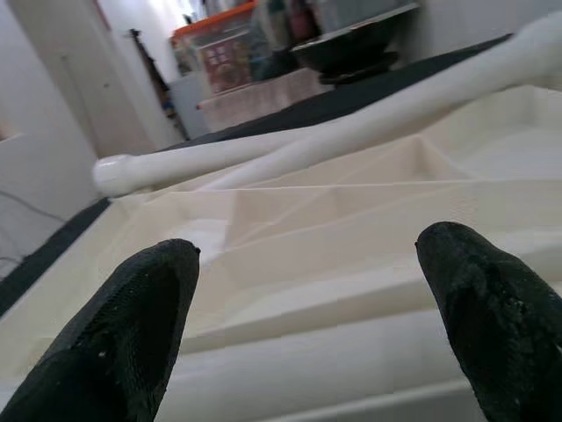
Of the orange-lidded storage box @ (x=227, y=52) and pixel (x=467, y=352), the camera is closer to pixel (x=467, y=352).
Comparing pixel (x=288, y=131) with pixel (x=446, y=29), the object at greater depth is pixel (x=446, y=29).
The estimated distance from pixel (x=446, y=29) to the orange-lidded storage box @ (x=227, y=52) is 637 mm.
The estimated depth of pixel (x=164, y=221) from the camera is 347 mm.
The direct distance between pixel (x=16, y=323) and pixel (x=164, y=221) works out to 147 mm.
